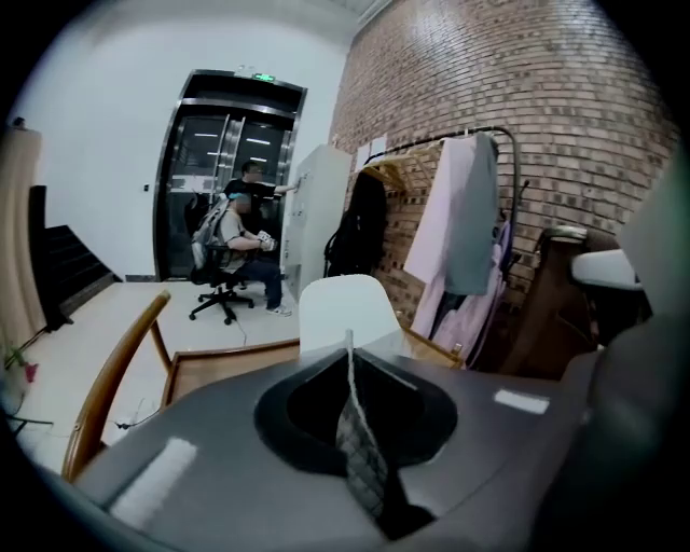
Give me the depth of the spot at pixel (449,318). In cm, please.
53.0 cm
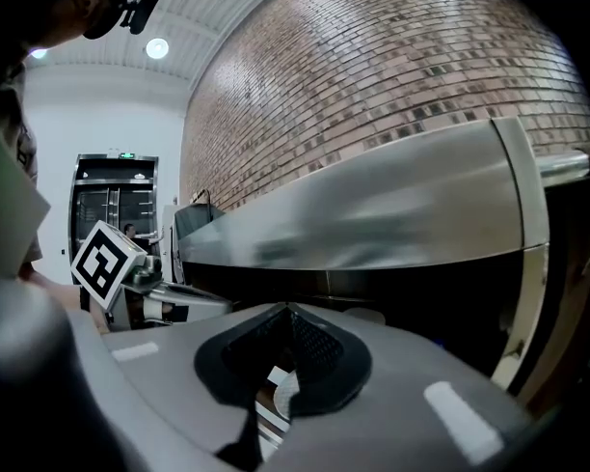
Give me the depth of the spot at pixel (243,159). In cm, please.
100.8 cm
